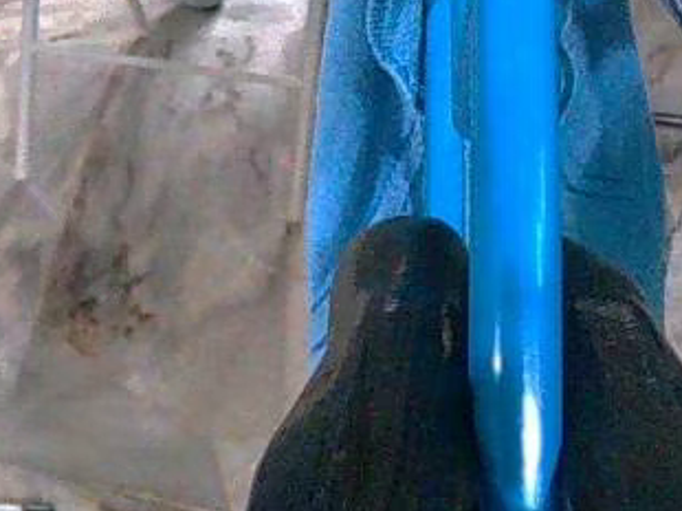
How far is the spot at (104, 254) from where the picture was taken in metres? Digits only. 1.097
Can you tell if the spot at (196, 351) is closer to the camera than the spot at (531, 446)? No
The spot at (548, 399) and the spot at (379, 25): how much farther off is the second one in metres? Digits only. 0.075
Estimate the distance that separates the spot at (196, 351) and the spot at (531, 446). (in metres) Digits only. 0.960
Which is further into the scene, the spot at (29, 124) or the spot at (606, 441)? spot at (29, 124)
